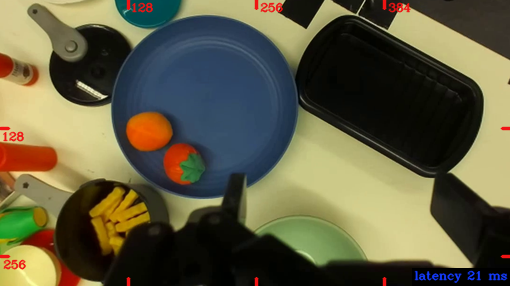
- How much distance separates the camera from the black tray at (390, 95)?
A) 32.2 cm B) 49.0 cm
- B) 49.0 cm
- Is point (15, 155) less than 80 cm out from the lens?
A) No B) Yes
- B) Yes
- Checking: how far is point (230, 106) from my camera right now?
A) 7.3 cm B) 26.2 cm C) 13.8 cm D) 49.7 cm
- D) 49.7 cm
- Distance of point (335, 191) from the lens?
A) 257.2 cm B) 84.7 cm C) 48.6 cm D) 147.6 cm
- C) 48.6 cm
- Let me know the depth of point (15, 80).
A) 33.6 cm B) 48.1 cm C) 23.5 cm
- B) 48.1 cm
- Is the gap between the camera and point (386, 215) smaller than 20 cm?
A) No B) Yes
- A) No
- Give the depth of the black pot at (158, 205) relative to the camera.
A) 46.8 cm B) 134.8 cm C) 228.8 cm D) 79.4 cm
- A) 46.8 cm
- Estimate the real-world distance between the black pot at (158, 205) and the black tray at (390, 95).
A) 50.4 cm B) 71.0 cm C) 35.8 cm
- C) 35.8 cm
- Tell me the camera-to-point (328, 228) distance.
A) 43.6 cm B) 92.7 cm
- A) 43.6 cm
